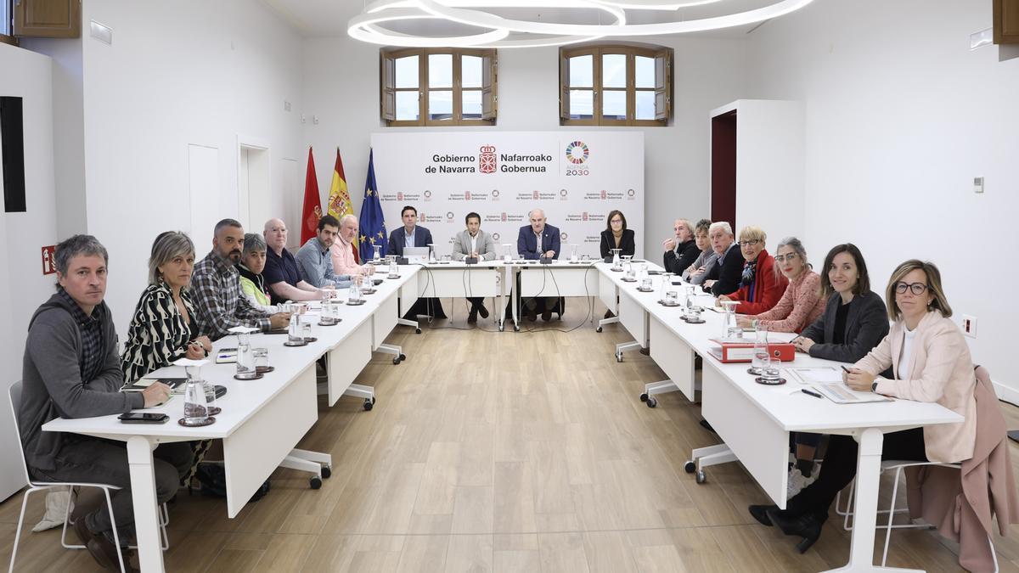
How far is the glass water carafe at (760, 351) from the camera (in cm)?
337.3
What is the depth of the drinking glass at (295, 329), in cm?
403.9
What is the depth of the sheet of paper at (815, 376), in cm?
335.2
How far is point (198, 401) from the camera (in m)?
2.697
